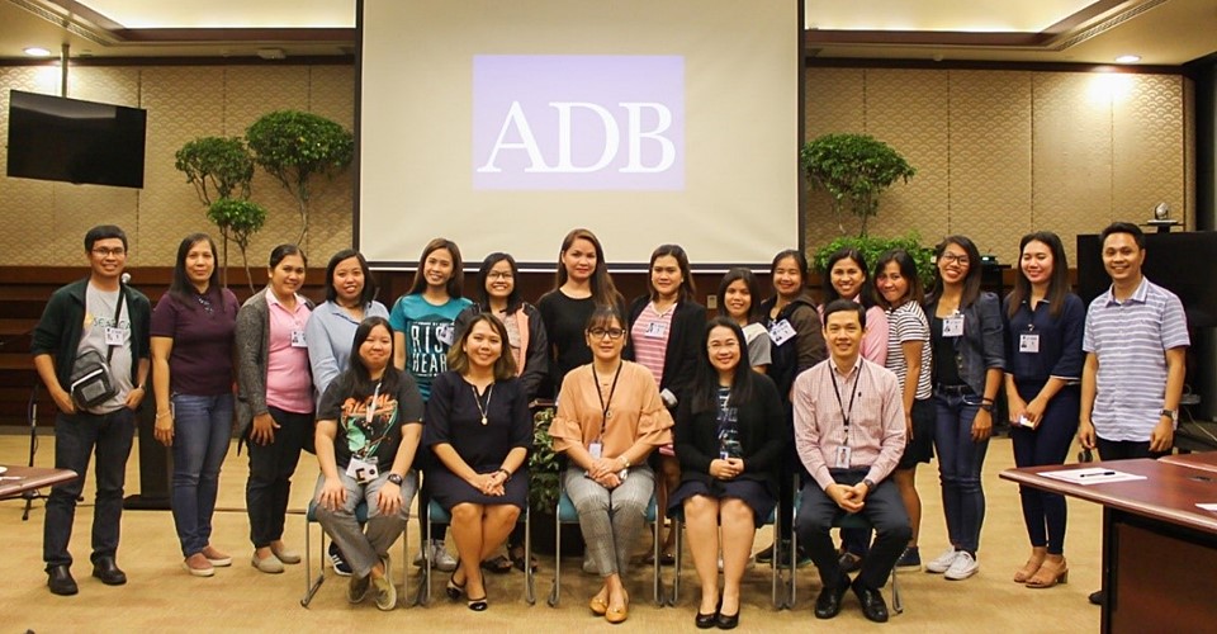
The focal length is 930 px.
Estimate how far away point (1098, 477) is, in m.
2.82
